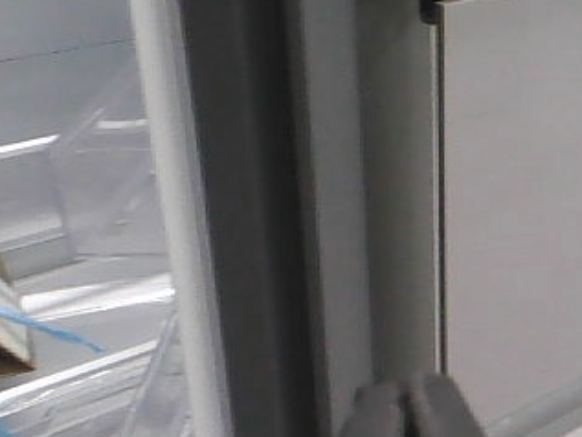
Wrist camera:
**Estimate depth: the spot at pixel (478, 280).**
The camera is 120.1 centimeters from the spot at pixel (478, 280).

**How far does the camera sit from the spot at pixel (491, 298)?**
The depth is 122.4 centimeters.

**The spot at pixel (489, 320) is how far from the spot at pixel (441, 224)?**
I get 19.0 centimeters.

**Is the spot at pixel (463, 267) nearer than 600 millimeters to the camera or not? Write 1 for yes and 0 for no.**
0

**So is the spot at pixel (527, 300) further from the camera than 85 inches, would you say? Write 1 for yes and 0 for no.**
0

